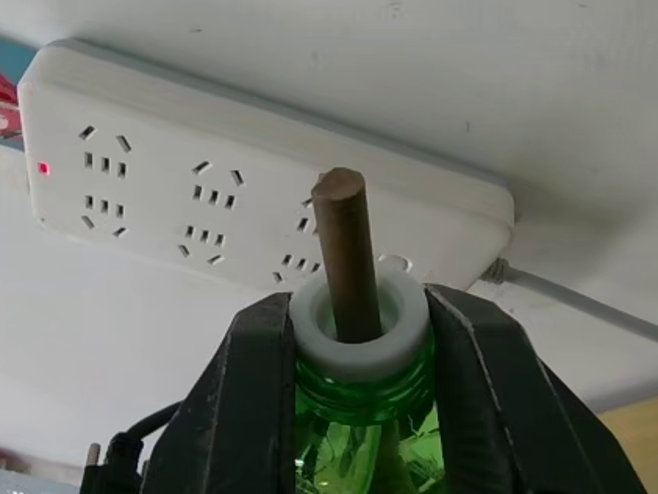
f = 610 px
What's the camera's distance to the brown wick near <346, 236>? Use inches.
3in.
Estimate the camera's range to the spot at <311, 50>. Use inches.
8in.
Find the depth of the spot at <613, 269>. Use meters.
0.27m.
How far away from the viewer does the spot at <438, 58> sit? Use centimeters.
20cm.
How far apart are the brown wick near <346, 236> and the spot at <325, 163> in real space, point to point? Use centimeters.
14cm.
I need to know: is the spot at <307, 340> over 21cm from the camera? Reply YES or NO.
NO.
